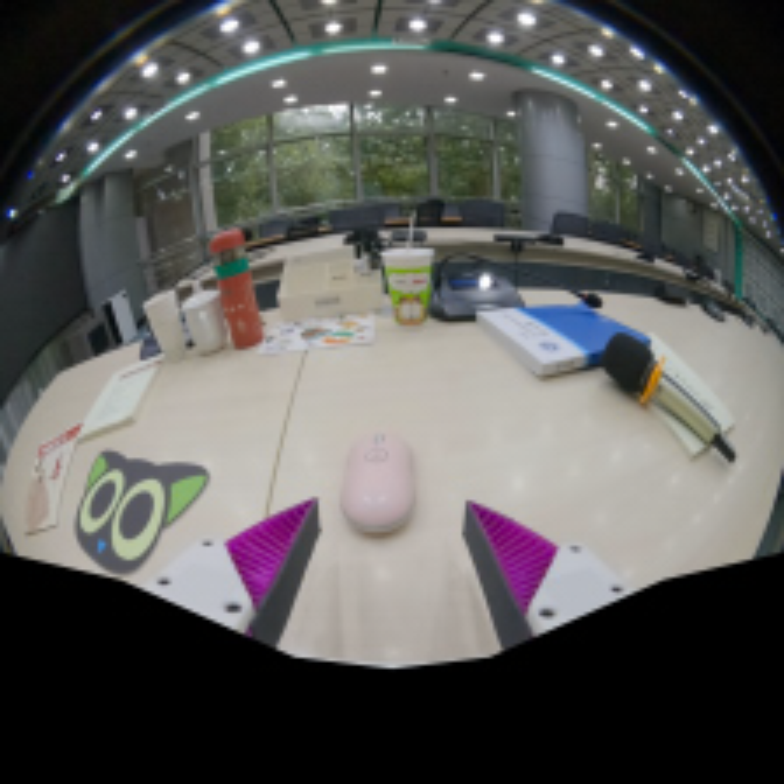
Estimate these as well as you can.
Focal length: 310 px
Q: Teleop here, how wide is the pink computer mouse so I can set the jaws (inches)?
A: 2.1 inches
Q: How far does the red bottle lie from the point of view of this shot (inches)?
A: 18.7 inches
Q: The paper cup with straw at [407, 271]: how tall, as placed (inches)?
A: 5.2 inches
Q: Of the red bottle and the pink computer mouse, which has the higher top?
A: The red bottle
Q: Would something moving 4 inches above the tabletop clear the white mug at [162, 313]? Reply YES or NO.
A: NO
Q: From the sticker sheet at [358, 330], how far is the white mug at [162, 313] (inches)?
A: 15.6 inches
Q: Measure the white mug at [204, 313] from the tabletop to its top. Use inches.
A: 4.4 inches
